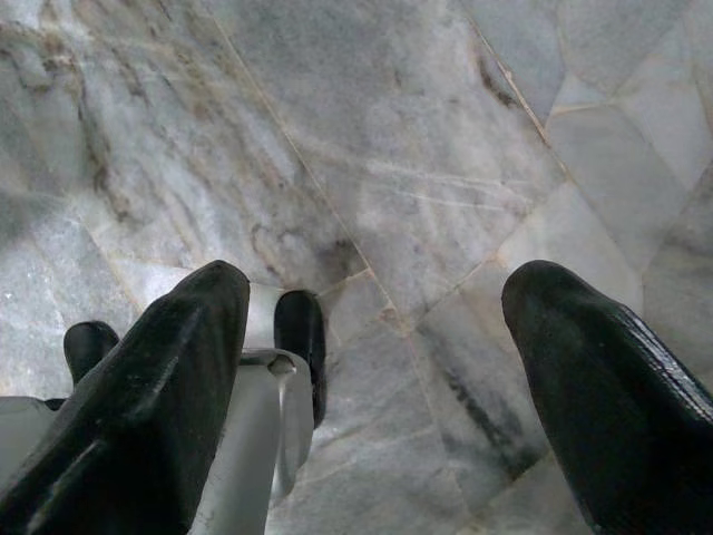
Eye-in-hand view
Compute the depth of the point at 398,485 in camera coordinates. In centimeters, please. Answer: 68.3 centimeters
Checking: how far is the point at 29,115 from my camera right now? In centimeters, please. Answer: 65.4 centimeters
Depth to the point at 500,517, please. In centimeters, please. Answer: 68.9 centimeters
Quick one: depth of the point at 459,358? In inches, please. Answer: 26.6 inches
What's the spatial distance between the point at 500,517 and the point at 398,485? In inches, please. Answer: 6.6 inches
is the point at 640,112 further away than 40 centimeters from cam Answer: yes
